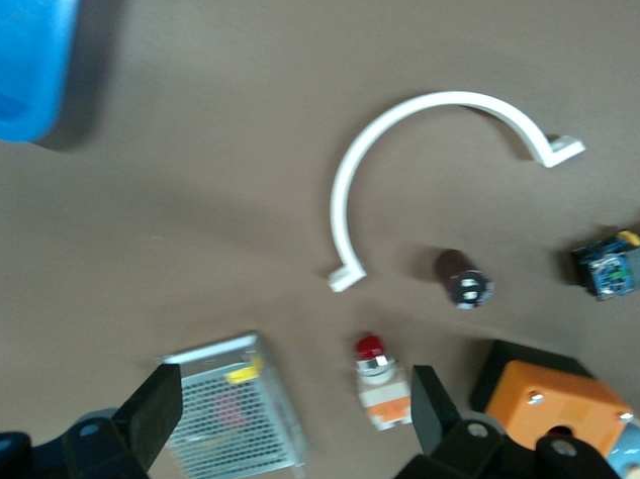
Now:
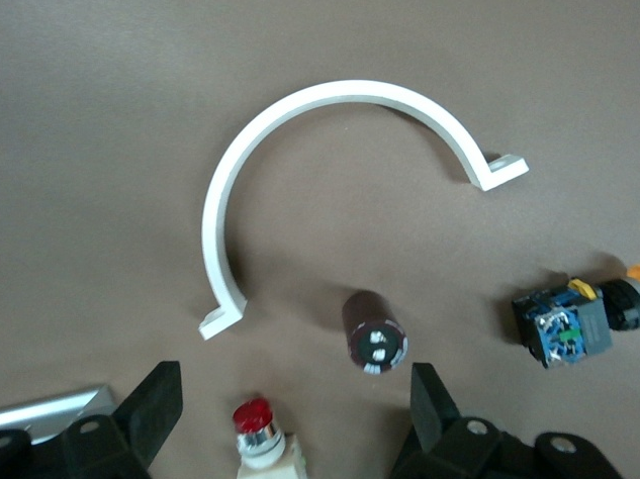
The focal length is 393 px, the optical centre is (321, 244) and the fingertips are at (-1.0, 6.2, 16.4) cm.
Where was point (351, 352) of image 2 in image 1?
[447, 294]
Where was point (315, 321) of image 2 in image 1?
[413, 276]
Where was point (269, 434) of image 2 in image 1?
[383, 359]
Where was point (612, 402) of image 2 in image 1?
out of view
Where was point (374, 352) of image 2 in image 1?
[465, 293]
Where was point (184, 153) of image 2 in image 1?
[310, 155]
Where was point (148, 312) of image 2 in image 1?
[287, 276]
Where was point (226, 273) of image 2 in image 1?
[349, 242]
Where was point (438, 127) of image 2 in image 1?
[508, 120]
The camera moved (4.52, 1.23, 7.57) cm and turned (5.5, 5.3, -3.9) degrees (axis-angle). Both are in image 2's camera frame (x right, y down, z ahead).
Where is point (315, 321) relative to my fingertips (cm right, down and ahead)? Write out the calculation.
Match in image 1: (413, 276)
Lens distortion: small
Without the rotation = (413, 276) rotated by (-5.5, -5.3, 3.9) degrees = (373, 318)
Disparity in x = 373 - 315 = 58 px
Pixels from centre = 373 - 321 = 52 px
Depth = (focal length * move right - pixels from centre * move ahead) / disparity = (393 * 4.52 - 52 * 7.57) / 58 = (1776.36 - 393.64) / 58 = 1382.72 / 58 = 23.8 cm
Right of the camera = (x - centre x) * depth / focal length = (315 - 321) * 23.8 / 393 = -0.4 cm
Down from the camera = (y - centre y) * depth / focal length = (321 - 244) * 23.8 / 393 = 4.7 cm
From the fingertips = (right, down, depth) - fingertips = (-0.4, 4.7, 23.8) - (-1.0, 6.2, 16.4) = (0.6, -1.5, 7.4) cm
Between the fingers? no
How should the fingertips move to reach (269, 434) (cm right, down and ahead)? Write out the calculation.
Match in image 1: (383, 359)
Lens distortion: small
Without the rotation = (383, 359) rotated by (-5.5, -5.3, 3.9) degrees = (338, 403)
Disparity in x = 338 - 269 = 69 px
Pixels from centre = 338 - 321 = 17 px
Depth = (focal length * move right - pixels from centre * move ahead) / disparity = (393 * 4.52 - 17 * 7.57) / 69 = (1776.36 - 128.69) / 69 = 1647.67 / 69 = 23.9 cm
Right of the camera = (x - centre x) * depth / focal length = (269 - 321) * 23.9 / 393 = -3.2 cm
Down from the camera = (y - centre y) * depth / focal length = (434 - 244) * 23.9 / 393 = 11.6 cm
From the fingertips = (right, down, depth) - fingertips = (-3.2, 11.6, 23.9) - (-1.0, 6.2, 16.4) = (-2.2, 5.4, 7.5) cm
Between the fingers? no
